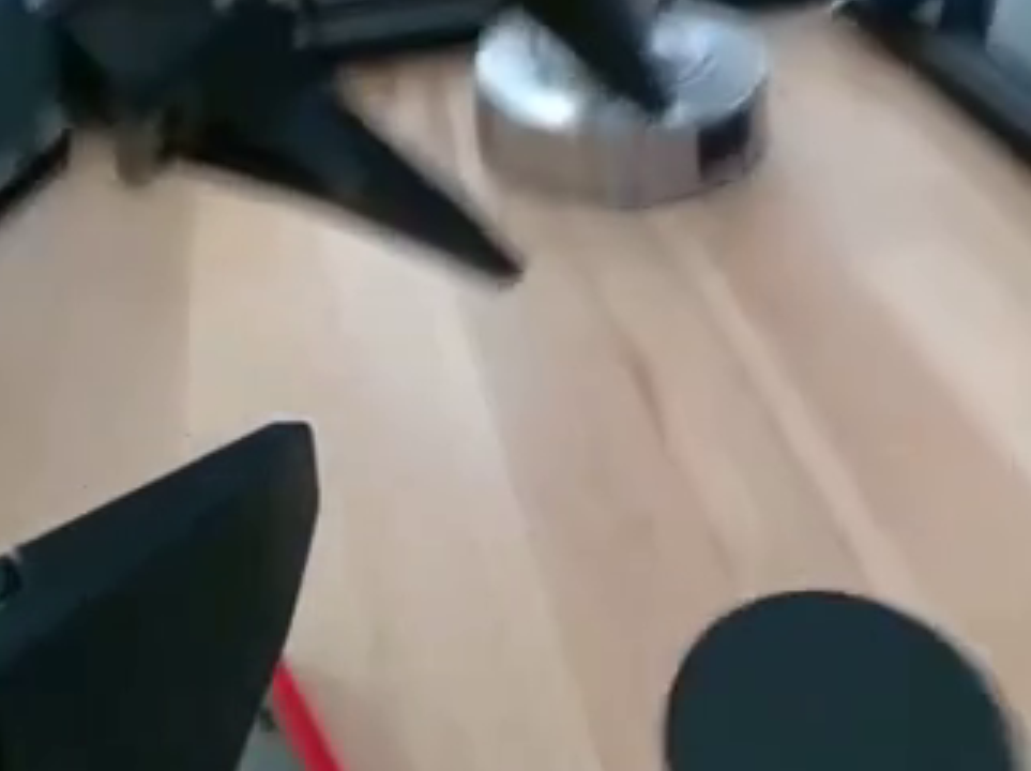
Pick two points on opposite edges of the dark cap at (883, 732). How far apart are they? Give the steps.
Real size: about 4.5 cm
Edges: (666, 732), (1010, 732)
Apparent size = 1010 - 666 = 344 px
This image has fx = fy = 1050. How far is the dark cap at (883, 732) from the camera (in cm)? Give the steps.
Distance from the camera = focal length * real size / apparent size = 1050 * 4.5 / 344 = 13.7 cm
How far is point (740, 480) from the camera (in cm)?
30.3
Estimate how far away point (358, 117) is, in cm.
19.3
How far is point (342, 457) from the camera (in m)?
0.31
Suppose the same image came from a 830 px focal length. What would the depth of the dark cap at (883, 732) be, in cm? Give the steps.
Distance from the camera = focal length * real size / apparent size = 830 * 4.5 / 344 = 10.9 cm
